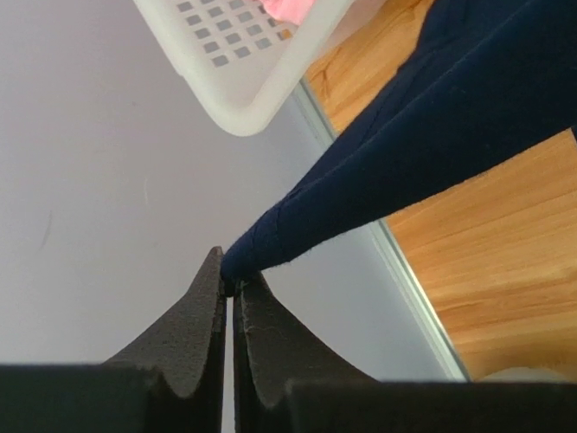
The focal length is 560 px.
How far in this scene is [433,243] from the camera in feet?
1.168

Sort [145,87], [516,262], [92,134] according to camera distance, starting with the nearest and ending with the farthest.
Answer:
[516,262] < [92,134] < [145,87]

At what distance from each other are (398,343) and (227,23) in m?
0.252

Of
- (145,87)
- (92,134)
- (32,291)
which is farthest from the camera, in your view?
(145,87)

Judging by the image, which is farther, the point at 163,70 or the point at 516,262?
the point at 163,70

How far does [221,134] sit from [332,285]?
0.143 metres

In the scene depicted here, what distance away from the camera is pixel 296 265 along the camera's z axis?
16.63 inches

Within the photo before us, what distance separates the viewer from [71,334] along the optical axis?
346mm

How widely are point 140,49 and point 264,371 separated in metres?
0.403

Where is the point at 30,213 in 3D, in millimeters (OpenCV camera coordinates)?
(-170, -2, 355)

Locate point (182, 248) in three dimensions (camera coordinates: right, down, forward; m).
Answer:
(-0.076, 0.022, 0.395)

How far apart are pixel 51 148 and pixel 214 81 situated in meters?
0.149

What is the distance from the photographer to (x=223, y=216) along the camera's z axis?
0.416 m

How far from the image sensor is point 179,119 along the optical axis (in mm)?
425

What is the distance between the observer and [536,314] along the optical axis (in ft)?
1.039

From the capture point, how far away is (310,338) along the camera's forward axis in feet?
0.295

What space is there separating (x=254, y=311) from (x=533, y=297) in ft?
0.837

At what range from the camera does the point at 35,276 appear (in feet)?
1.134

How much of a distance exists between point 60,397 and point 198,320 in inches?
2.50

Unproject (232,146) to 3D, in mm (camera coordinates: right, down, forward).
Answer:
(-45, -55, 436)

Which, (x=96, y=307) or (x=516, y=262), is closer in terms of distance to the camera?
(x=516, y=262)

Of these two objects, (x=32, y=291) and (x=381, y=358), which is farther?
(x=381, y=358)

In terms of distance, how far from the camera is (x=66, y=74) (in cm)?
39.5
